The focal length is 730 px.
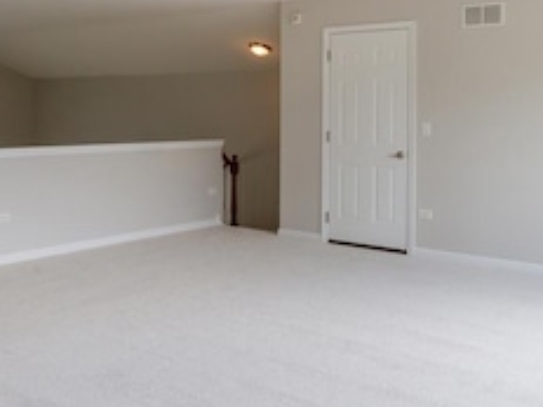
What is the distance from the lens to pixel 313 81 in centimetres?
681

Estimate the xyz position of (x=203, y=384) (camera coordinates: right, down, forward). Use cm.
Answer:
(-33, 81, 345)

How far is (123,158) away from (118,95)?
3.75 m

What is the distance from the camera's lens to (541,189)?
5.80 m

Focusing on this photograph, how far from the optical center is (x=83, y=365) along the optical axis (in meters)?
3.60

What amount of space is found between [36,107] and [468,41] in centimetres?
763

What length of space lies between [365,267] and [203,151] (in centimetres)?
240

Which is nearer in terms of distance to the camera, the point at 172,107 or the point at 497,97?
the point at 497,97

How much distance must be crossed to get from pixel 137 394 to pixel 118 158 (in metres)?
3.66

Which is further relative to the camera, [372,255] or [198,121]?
[198,121]

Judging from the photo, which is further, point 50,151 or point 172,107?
point 172,107

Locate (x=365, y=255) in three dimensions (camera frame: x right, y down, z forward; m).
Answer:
(0.77, 0.40, 6.43)

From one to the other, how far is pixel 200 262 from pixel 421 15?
9.08 feet

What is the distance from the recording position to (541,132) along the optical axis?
575cm

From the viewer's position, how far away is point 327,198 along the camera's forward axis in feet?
22.6

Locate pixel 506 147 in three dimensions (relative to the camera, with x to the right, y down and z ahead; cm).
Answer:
(180, -47, 590)

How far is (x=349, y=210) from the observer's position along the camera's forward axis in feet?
22.2

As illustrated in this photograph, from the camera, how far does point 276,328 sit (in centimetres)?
434

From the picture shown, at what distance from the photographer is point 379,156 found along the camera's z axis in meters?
6.50

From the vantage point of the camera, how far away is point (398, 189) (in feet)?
21.1

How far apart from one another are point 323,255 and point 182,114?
3926mm
